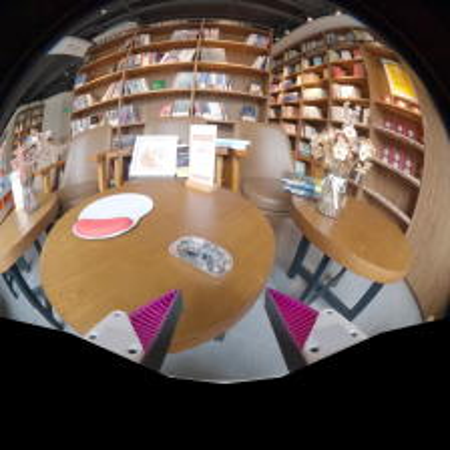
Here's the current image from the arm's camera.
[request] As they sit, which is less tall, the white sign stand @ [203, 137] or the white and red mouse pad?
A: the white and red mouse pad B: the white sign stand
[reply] A
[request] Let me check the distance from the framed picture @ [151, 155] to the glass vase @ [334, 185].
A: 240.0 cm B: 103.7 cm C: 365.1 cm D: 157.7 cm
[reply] B
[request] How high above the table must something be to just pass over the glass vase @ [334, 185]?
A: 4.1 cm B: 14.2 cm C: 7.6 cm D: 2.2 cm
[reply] B
